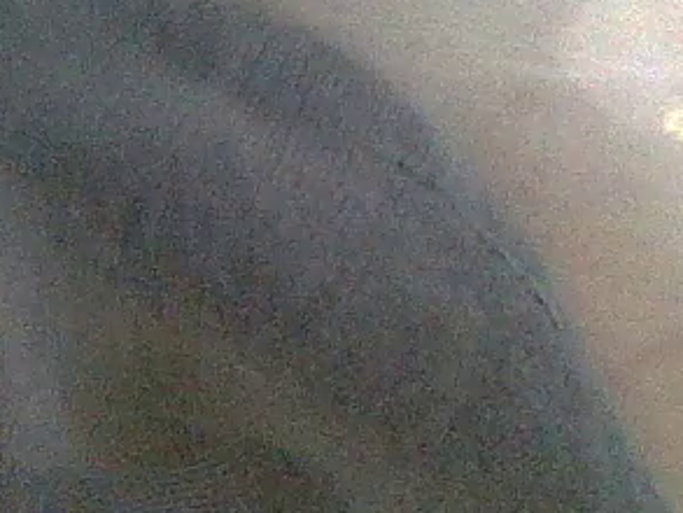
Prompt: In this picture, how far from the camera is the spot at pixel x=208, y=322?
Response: 7.5 centimetres.

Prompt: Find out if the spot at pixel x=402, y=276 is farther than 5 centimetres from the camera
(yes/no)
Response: Yes.

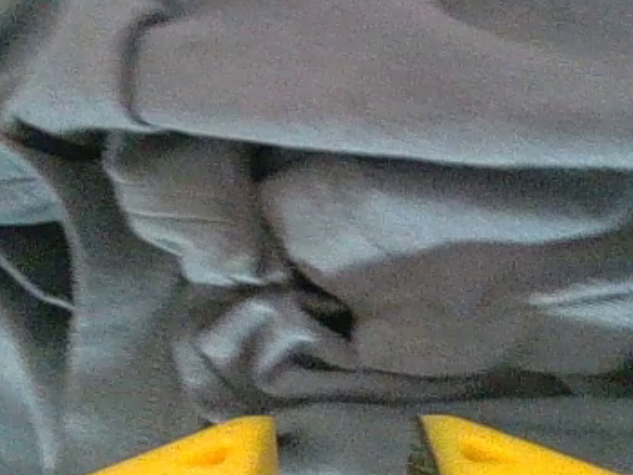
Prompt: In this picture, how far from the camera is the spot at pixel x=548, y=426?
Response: 14.8 centimetres.

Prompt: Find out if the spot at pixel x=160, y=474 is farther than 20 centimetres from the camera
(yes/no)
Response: No.

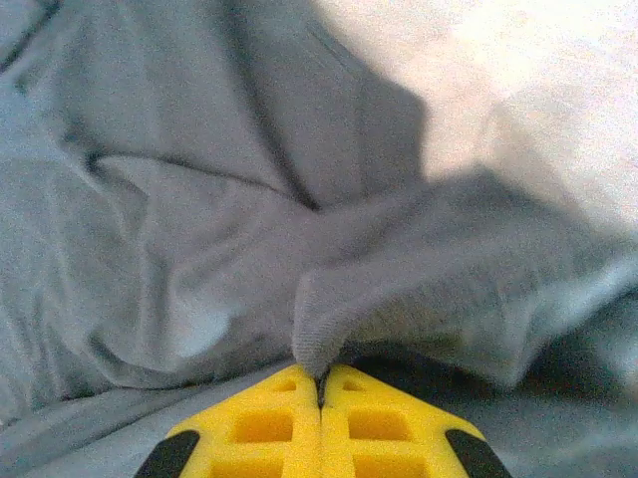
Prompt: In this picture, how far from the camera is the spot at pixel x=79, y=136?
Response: 23.9 centimetres.

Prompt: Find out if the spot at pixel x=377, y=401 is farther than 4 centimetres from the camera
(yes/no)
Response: Yes.

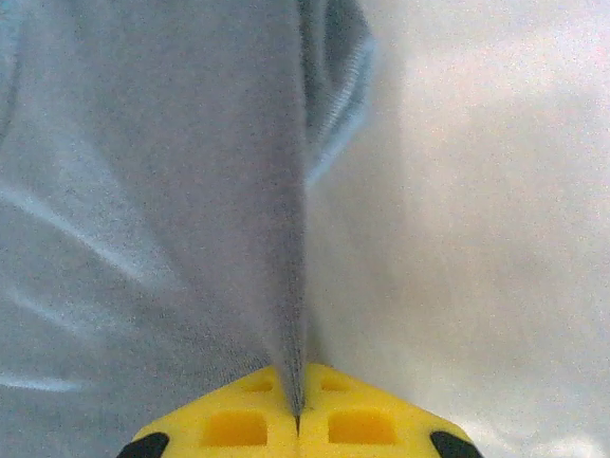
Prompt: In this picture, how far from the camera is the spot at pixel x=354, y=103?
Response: 10.0 centimetres.

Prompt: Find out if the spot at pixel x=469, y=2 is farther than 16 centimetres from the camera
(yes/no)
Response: No.

